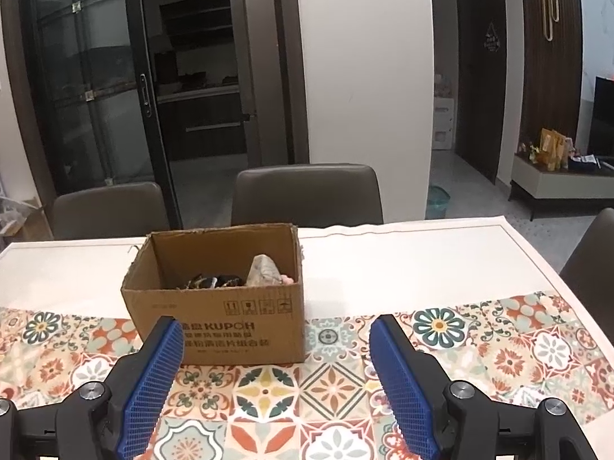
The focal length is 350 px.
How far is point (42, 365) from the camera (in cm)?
47.6
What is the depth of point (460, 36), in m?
2.875
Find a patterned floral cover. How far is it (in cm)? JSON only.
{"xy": [309, 427], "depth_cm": 38.1}
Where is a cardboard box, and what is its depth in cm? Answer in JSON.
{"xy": [243, 324], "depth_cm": 42.8}
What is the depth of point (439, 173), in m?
2.949
